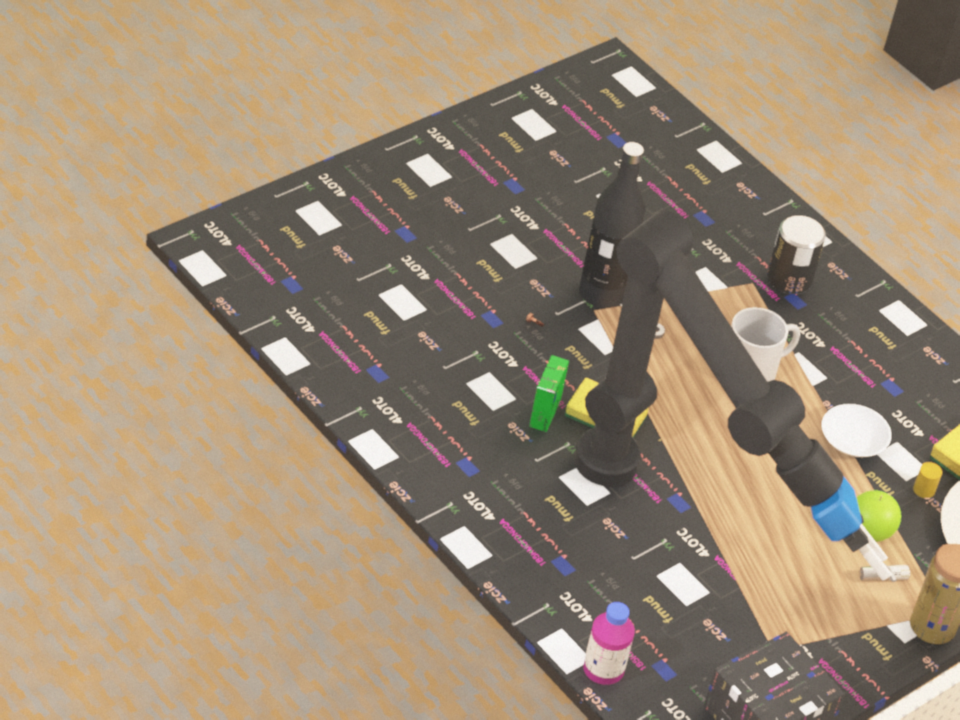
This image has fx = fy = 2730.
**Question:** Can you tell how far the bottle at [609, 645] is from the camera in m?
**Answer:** around 3.71 m

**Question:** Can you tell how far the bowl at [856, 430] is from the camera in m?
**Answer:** around 4.16 m

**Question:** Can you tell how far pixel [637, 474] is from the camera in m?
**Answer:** around 4.05 m

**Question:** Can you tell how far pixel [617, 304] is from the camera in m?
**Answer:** around 4.29 m

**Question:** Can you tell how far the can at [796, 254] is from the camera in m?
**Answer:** around 4.30 m

